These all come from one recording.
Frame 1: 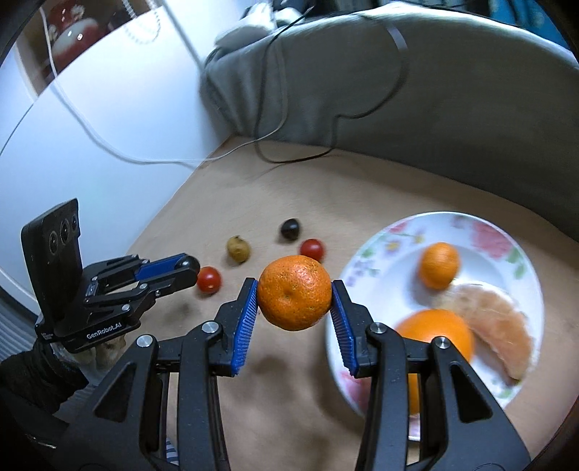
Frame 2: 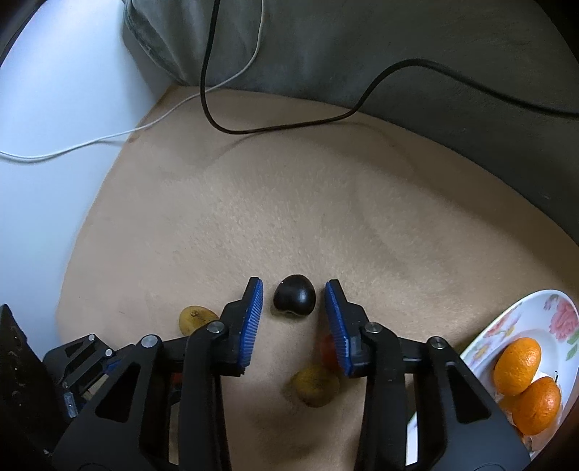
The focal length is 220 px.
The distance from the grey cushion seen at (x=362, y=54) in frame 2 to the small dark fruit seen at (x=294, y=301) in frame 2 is 6 inches.
